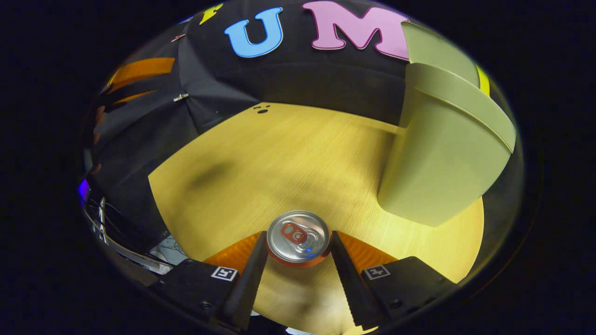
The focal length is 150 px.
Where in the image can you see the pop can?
(298, 236)

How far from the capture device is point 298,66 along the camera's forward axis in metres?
0.43

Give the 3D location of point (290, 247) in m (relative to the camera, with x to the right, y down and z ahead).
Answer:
(-0.007, 0.075, 0.117)

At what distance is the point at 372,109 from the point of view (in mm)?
472

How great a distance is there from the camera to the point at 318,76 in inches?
17.65

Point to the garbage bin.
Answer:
[442, 157]

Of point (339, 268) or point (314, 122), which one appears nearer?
point (339, 268)

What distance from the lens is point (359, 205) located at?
10.35 inches

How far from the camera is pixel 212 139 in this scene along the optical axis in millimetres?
515

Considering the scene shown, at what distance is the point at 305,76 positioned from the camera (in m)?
0.47

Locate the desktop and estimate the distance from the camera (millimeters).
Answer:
(280, 157), 389 millimeters

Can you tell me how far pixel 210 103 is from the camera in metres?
0.67

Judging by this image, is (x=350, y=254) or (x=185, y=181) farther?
(x=185, y=181)

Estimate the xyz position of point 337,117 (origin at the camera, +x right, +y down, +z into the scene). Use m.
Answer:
(0.153, -0.247, 0.537)

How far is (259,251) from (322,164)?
0.29 meters

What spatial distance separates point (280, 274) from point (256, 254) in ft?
0.44

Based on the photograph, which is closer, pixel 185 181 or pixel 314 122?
pixel 185 181

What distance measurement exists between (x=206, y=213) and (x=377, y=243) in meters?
0.35

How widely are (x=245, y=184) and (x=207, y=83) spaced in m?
0.77

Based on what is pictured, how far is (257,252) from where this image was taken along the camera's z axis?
0.330ft
